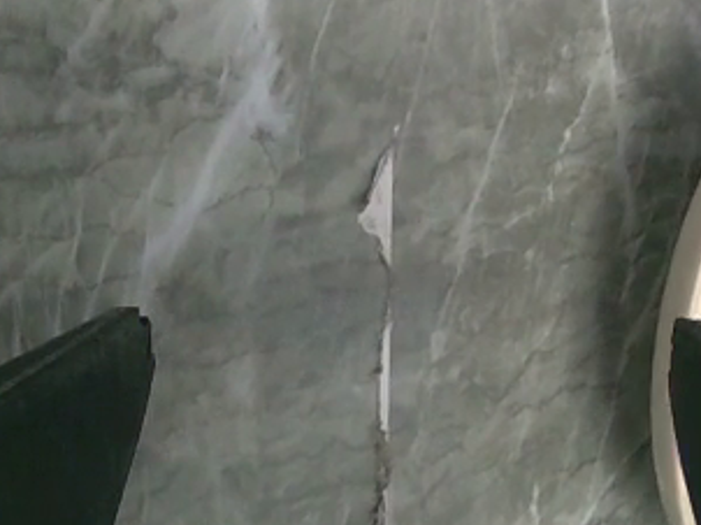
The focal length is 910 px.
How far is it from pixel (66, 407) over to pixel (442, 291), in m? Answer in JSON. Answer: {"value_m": 0.118}
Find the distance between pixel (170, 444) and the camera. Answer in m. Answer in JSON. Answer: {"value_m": 0.184}
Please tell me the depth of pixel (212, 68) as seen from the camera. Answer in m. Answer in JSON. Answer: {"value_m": 0.179}
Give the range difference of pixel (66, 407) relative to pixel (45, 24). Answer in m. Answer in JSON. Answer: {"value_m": -0.039}
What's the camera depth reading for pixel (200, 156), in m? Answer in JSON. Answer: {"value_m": 0.180}
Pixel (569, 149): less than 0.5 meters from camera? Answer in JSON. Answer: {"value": true}
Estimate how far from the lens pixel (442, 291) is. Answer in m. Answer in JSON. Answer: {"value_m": 0.222}
